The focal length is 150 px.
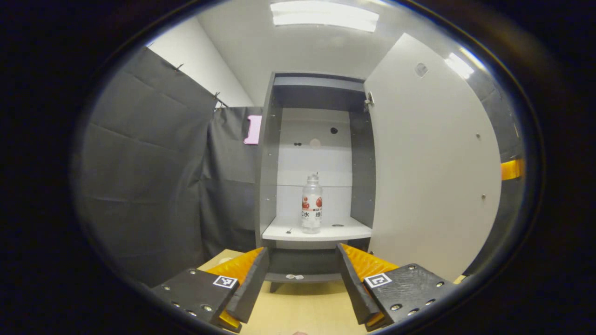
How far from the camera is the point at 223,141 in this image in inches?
48.40

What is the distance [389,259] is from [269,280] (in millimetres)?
398

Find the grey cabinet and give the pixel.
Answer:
(267, 153)

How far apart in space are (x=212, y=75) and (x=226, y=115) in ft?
3.800

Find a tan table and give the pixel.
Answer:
(303,317)

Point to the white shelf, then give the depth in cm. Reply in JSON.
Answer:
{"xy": [316, 231], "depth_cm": 46.2}

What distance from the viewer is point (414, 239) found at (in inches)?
8.44

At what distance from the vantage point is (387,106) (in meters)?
0.352

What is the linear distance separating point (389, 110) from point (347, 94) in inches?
10.54

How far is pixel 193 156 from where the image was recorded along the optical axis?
3.341ft

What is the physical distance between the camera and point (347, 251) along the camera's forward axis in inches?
4.95

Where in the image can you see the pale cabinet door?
(433, 163)

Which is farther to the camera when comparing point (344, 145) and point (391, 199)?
point (344, 145)

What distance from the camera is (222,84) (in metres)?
1.901

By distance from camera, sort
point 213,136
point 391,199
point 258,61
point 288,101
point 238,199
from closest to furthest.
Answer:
1. point 391,199
2. point 288,101
3. point 238,199
4. point 213,136
5. point 258,61

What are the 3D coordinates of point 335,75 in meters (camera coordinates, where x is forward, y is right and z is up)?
(0.492, 0.160, 0.448)

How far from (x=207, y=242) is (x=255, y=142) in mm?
1112

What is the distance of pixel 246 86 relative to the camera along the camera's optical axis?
2738 millimetres

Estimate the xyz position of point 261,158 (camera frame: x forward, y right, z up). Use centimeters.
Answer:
(43.2, -10.8, 3.5)

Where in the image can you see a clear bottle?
(312, 203)

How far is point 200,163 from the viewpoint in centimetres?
110.0

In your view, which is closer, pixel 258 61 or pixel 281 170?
pixel 281 170
